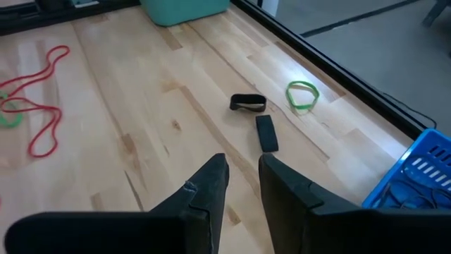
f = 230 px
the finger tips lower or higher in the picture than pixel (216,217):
higher
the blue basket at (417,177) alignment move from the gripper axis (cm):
22.9 to the right, then 10.4 down
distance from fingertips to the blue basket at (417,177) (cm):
29.0
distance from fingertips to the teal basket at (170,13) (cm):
43.6
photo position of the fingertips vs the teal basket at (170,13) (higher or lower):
lower
